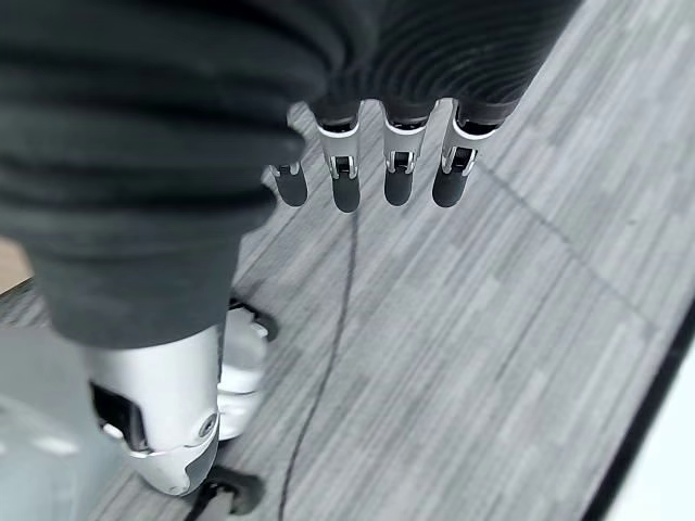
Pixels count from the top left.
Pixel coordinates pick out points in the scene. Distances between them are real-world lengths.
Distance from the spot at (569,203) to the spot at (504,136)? The real-world distance between the spot at (504,136) and the spot at (569,203) is approximately 20.3 centimetres.
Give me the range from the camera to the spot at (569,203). The camera is separated from the spot at (569,203) by 73.9 centimetres.
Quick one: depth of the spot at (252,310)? The camera sees the spot at (252,310) at a depth of 59.1 centimetres.
